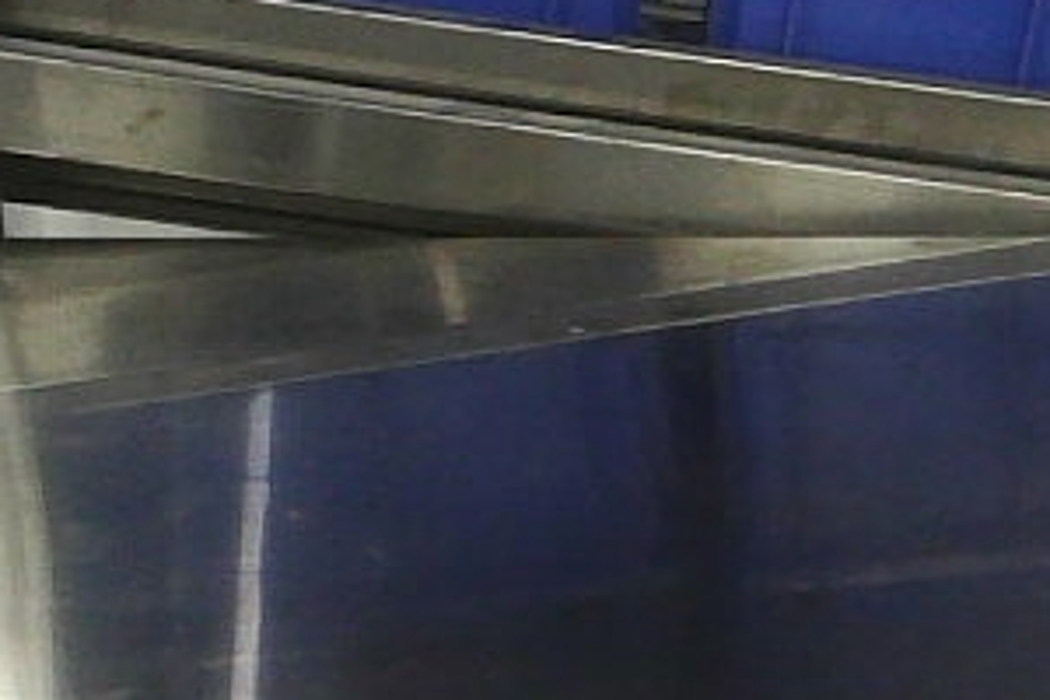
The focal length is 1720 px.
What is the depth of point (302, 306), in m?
0.71
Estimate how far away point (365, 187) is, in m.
0.69
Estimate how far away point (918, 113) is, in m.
0.71
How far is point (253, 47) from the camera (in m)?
0.71
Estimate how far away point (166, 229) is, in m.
0.76
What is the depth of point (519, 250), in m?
0.70
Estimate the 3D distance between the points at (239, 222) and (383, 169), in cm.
10.8
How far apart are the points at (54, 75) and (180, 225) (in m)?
0.10
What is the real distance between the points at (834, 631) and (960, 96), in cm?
40.3
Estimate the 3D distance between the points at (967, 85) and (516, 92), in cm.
19.2
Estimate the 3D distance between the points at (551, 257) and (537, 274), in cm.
0.9
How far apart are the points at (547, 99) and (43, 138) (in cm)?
20.4
